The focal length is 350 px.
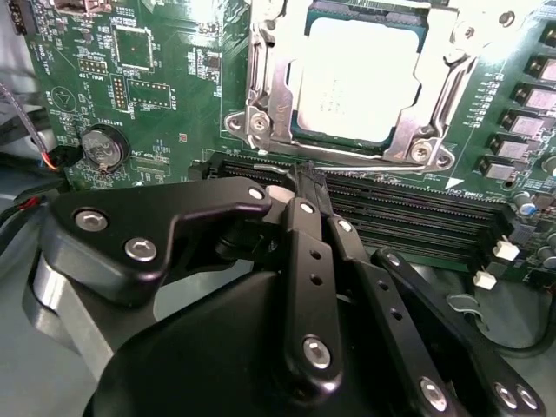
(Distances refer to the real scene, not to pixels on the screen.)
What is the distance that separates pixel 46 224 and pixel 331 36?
0.350 ft

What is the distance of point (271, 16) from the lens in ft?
0.406

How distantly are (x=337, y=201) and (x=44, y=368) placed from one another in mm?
138

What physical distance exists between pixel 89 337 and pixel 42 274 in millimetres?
19

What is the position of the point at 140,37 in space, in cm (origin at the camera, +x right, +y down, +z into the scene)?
(-5.6, -6.9, 14.1)

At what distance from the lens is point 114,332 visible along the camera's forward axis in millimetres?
66

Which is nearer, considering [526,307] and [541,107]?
[541,107]

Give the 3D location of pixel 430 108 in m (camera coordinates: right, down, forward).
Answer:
(0.060, -0.038, 0.133)

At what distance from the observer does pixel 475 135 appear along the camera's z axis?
14.2 centimetres

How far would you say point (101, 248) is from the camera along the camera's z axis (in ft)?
0.229

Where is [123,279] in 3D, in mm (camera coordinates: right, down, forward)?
(-30, 15, 68)

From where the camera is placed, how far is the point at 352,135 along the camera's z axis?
0.143 m

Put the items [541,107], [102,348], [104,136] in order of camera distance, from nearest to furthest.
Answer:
[102,348] < [541,107] < [104,136]

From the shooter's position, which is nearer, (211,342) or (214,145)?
(211,342)

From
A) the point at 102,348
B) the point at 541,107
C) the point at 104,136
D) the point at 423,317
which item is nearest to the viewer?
the point at 102,348

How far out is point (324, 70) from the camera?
0.130 meters

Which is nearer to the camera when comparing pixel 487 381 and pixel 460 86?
pixel 487 381

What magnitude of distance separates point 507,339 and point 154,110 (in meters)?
0.196

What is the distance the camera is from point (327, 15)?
0.393ft

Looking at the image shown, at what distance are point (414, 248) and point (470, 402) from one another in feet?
0.343

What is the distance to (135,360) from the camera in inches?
2.22

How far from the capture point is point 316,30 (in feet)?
0.402

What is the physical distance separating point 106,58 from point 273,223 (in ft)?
0.351
